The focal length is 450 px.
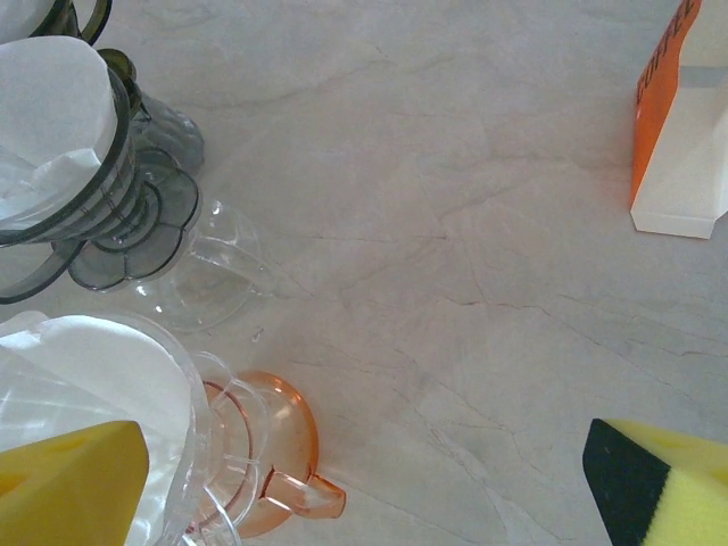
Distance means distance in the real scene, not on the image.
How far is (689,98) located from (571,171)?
3.94 inches

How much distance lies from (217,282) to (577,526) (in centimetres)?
29.8

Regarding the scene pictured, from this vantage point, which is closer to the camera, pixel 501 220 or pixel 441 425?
pixel 441 425

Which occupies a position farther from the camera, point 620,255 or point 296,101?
point 296,101

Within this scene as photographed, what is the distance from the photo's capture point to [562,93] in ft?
1.187

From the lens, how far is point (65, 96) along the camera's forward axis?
19.7 cm

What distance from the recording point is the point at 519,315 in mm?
309

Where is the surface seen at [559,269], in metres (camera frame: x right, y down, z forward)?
(0.142, -0.004, 0.314)

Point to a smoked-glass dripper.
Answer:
(131,222)

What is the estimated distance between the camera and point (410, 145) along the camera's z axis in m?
0.372

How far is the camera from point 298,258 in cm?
35.5

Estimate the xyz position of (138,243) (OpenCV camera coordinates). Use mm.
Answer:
(-130, -18, 263)

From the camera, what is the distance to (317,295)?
13.44 inches

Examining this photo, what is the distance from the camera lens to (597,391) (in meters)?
0.283

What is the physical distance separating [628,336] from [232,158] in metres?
0.343

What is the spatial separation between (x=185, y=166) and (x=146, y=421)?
269 millimetres

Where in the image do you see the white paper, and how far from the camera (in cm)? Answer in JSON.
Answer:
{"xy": [102, 365], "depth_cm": 17.3}

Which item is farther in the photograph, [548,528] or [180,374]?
[548,528]

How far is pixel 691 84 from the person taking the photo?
0.332 meters
